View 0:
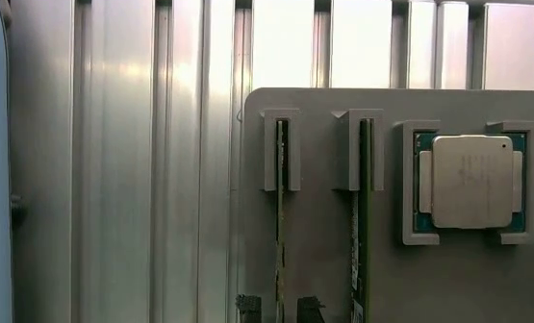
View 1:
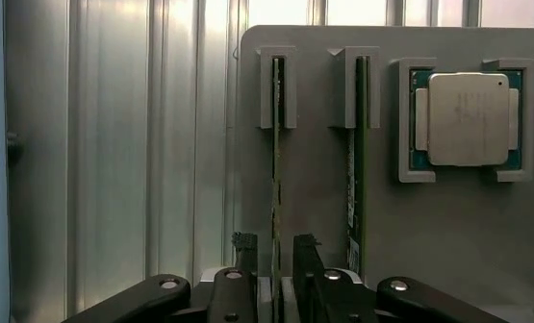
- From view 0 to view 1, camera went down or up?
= down
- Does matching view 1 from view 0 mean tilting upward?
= no
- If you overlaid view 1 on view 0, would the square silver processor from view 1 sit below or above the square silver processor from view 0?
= above
